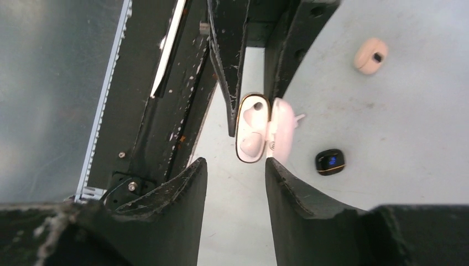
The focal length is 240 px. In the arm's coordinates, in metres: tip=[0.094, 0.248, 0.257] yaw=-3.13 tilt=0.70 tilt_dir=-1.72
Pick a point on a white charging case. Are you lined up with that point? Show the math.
White charging case: at (264, 129)
Going straight down, the gripper lands at: (217, 114)
Gap right in the image ≈ 0.026 m
Gap up in the image ≈ 0.015 m (measured in the arm's xy plane; from this camera angle, the point appears below the landing spot)
Image right, in the arm's axes = (cos(yaw), sin(yaw)) = (cos(-3.13), sin(-3.13)) = (-1.000, -0.012)
Image up, in the arm's axes = (-sin(yaw), cos(yaw)) = (0.012, -1.000)
Move = gap right * image right + gap up * image up = 0.026 * (-1.000, -0.012) + 0.015 * (0.012, -1.000) = (-0.026, -0.015) m
Goal = tip + move = (0.094, 0.248) + (-0.026, -0.015) = (0.068, 0.233) m
Distance to move = sqrt((-0.026)^2 + (-0.015)^2) = 0.030 m
Lined up (within 0.02 m)? 0.030 >= 0.02, so no
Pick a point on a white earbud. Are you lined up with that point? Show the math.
White earbud: at (251, 144)
Going straight down, the gripper lands at: (217, 114)
Gap right in the image ≈ 0.016 m
Gap up in the image ≈ 0.004 m
Image right, in the arm's axes = (cos(yaw), sin(yaw)) = (cos(-3.13), sin(-3.13)) = (-1.000, -0.012)
Image up, in the arm's axes = (-sin(yaw), cos(yaw)) = (0.012, -1.000)
Move = gap right * image right + gap up * image up = 0.016 * (-1.000, -0.012) + 0.004 * (0.012, -1.000) = (-0.016, -0.004) m
Goal = tip + move = (0.094, 0.248) + (-0.016, -0.004) = (0.078, 0.244) m
Distance to move = sqrt((-0.016)^2 + (-0.004)^2) = 0.016 m
Lined up (within 0.02 m)? 0.016 < 0.02, so yes
